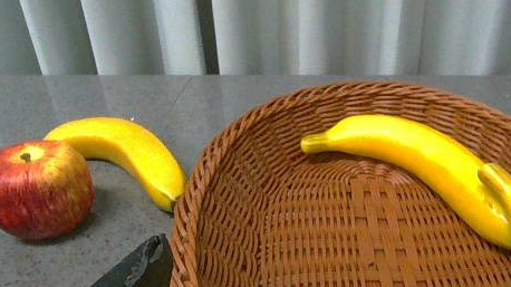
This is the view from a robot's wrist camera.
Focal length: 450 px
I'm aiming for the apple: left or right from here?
left
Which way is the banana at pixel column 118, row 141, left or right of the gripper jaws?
left
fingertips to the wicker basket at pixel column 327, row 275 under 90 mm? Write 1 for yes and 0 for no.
0
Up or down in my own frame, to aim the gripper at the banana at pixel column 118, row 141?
down
